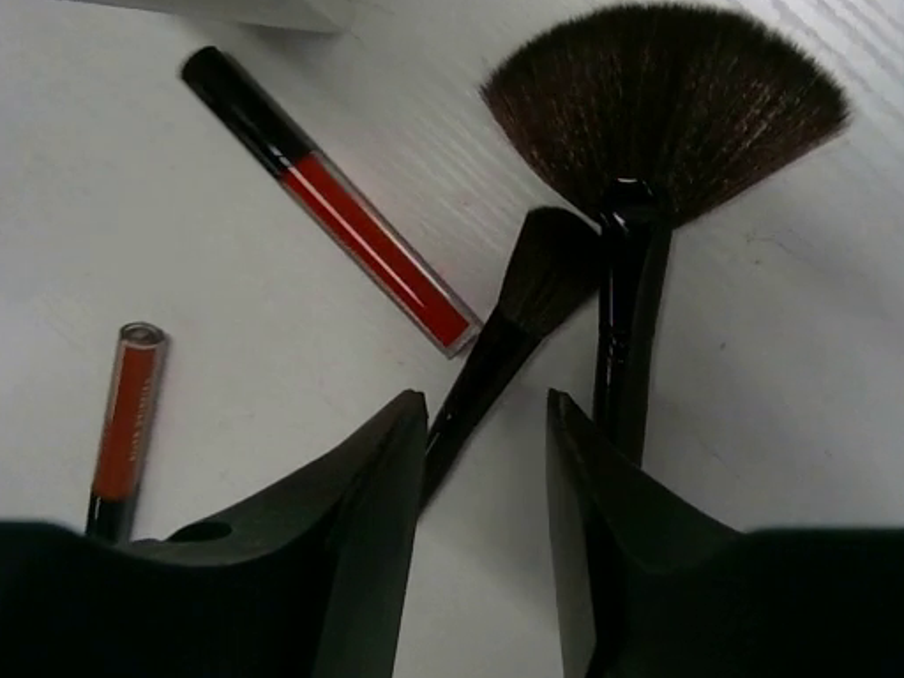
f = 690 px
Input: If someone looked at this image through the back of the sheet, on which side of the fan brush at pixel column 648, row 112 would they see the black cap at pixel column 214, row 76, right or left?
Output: right
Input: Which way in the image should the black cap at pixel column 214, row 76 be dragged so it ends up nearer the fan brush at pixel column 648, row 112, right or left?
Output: right
